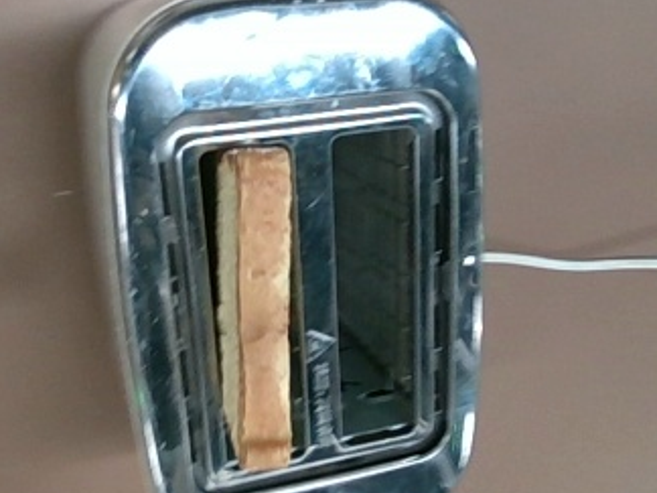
So how much further back is the point at (39,449) than the chrome-topped toaster located at (297,74), then? Round it. Reply in plain English.
=> With the chrome-topped toaster located at (297,74) set to zero depth, the point at (39,449) sits at 20 centimetres.
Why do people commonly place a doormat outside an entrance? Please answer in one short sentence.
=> A doormat lets people wipe dirt and moisture from their shoes before entering.
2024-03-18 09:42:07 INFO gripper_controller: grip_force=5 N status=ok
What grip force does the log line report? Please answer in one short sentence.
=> The reported grip force is 5 N.
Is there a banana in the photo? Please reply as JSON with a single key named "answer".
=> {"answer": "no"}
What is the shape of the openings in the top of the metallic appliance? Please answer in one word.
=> Rectangular
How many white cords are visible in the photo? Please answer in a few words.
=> One white cord
Which one's further back, the point at (532,441) or the bread located at (260,309)? Reply in plain English.
=> Checking the point at (532,441) against the bread located at (260,309), the farther from the camera turns out to be the point at (532,441).
